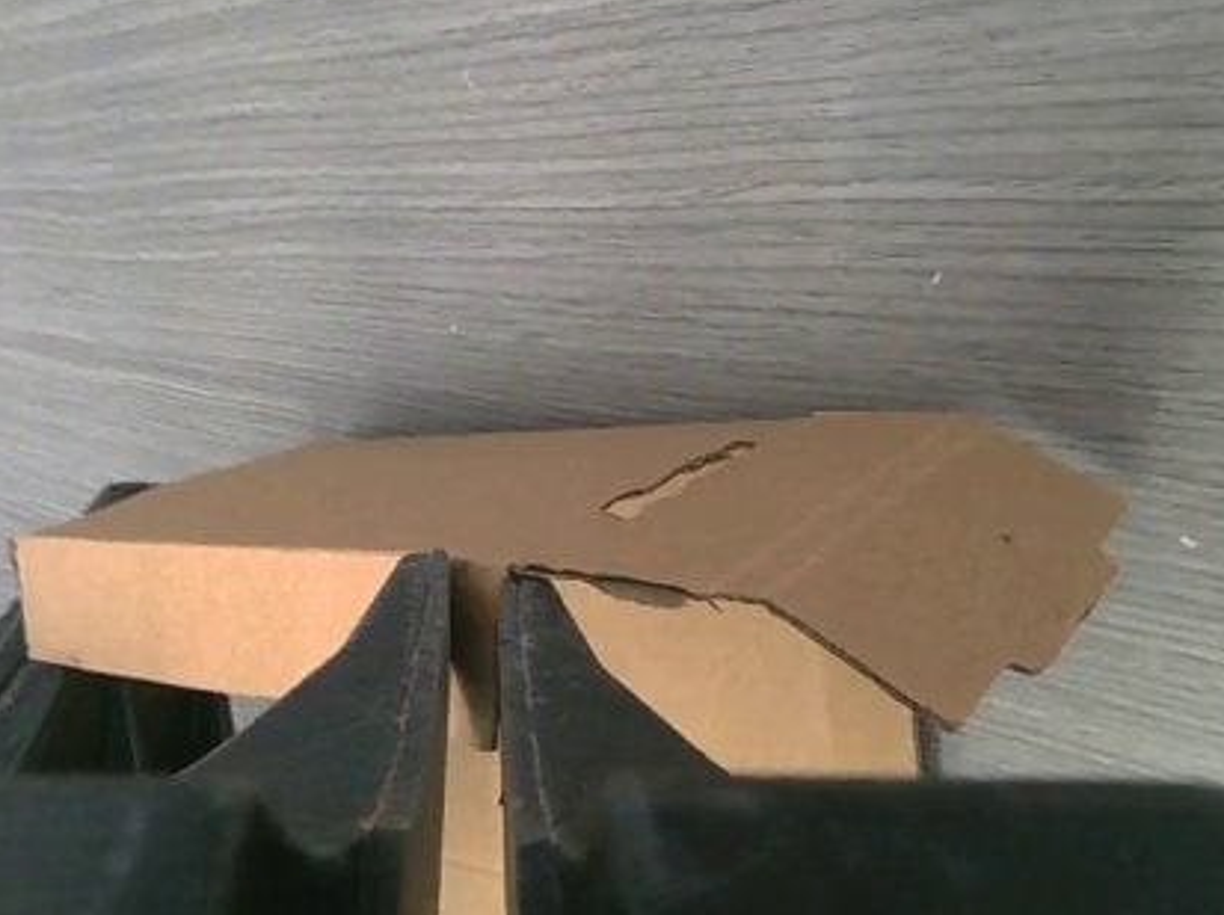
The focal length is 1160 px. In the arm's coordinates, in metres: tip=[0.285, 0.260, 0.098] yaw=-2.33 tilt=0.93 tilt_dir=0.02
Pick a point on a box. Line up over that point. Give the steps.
Box: at (798, 584)
Spot straight below the gripper: (792, 467)
Error right in the image: about 0.039 m
Error up in the image: about 0.008 m (measured parallel to the ground, though from here the point appears below the landing spot)
Image right, in the arm's axes = (cos(yaw), sin(yaw)) = (cos(-2.33), sin(-2.33)) = (-0.688, -0.725)
Image up, in the arm's axes = (-sin(yaw), cos(yaw)) = (0.725, -0.688)
Move = error right * image right + error up * image up = 0.039 * (-0.688, -0.725) + 0.008 * (0.725, -0.688) = (-0.021, -0.034) m
New position = tip + move = (0.285, 0.260) + (-0.021, -0.034) = (0.264, 0.226) m
Length of the move = sqrt((-0.021)^2 + (-0.034)^2) = 0.040 m
Already lined up (within 0.02 m)? 0.040 >= 0.02, so no
